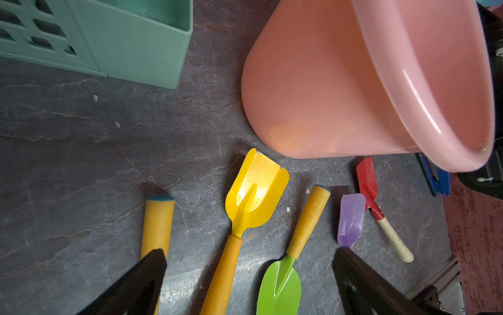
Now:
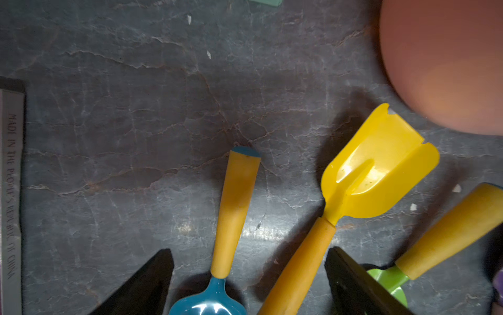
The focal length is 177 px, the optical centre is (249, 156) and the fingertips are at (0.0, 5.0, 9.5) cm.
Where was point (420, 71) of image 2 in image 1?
[267, 128]
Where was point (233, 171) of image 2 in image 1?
[151, 217]
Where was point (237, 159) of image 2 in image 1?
[153, 206]
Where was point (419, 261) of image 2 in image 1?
[297, 244]
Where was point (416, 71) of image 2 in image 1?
[265, 128]
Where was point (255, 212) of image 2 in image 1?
[177, 248]
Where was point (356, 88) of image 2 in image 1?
[237, 139]
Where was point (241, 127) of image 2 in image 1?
[154, 178]
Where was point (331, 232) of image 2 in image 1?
[238, 243]
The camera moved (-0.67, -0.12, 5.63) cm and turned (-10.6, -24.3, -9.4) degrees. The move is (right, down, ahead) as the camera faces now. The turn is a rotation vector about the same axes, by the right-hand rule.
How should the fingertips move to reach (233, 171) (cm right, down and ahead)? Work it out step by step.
Match in image 1: (151, 217)
Lens distortion: small
Corrected for the turn = (151, 217) rotated by (10.6, 24.3, 9.4) degrees = (232, 168)
Shift in y = 168 − 171 = -3 px, too small to triangulate
Depth by eye ≈ 13.6 cm
Right of the camera = (x − centre x) × depth / focal length = (233 − 249) × 13.6 / 177 = -1.2 cm
Down from the camera = (y − centre y) × depth / focal length = (171 − 156) × 13.6 / 177 = 1.2 cm
Offset = (right, down, depth) − fingertips = (-1.2, 1.2, 13.6) − (0.0, 5.0, 9.5) = (-1.2, -3.8, 4.1) cm
If I closed now, would that point be between the fingertips? no
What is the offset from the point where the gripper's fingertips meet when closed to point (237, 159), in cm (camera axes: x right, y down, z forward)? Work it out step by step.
Match in image 1: (153, 206)
Lens distortion: small
Corrected for the turn = (153, 206) rotated by (10.6, 24.3, 9.4) degrees = (234, 160)
Shift in x = 234 − 237 = -3 px, too small to triangulate
Depth by eye ≈ 13.4 cm
Right of the camera = (x − centre x) × depth / focal length = (237 − 249) × 13.4 / 177 = -0.9 cm
Down from the camera = (y − centre y) × depth / focal length = (159 − 156) × 13.4 / 177 = 0.2 cm
Offset = (right, down, depth) − fingertips = (-0.9, 0.2, 13.4) − (0.0, 5.0, 9.5) = (-0.9, -4.8, 3.9) cm
If I closed now, would that point be between the fingertips? no
